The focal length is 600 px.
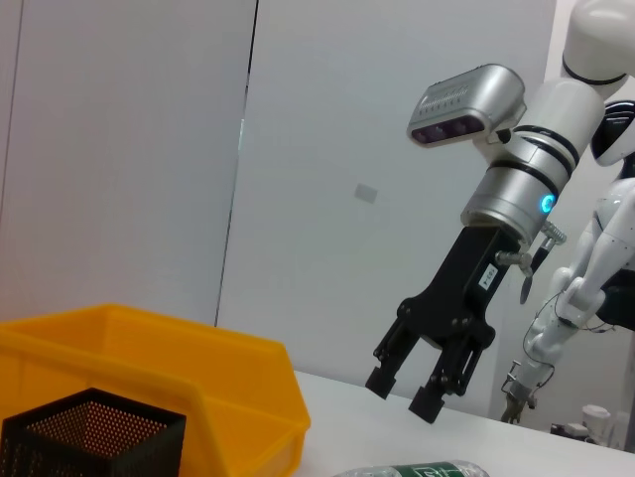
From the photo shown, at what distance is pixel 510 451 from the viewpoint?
0.679m

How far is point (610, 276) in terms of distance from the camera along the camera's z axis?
181.3cm

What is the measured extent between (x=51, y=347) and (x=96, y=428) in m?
0.080

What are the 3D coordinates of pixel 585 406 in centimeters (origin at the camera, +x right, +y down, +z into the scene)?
(102.9, 62.2, 228.5)

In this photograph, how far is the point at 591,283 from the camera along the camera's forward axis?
1.814 metres

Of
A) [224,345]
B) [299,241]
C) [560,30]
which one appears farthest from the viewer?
[560,30]

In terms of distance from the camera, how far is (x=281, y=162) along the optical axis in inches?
34.45

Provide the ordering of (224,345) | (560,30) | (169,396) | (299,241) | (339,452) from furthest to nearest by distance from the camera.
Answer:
(560,30) → (299,241) → (339,452) → (224,345) → (169,396)

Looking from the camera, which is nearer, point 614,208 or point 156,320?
point 156,320

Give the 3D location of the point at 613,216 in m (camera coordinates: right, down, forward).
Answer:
(0.910, -0.075, 1.836)

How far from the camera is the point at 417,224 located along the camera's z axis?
2.705 feet

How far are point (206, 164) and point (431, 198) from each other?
0.307 meters

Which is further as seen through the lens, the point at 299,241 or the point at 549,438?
the point at 299,241

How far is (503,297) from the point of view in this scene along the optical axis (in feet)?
2.624

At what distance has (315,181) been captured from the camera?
2.829ft

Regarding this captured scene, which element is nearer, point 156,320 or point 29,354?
point 29,354

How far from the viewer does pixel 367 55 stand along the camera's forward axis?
0.841m

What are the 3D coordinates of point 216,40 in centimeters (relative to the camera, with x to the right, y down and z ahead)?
(-12.4, -26.4, 80.0)

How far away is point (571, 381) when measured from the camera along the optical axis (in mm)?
2316

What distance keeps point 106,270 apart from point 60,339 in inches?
5.97

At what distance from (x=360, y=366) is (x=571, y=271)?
153.4 centimetres

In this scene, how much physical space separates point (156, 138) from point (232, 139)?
0.185 m
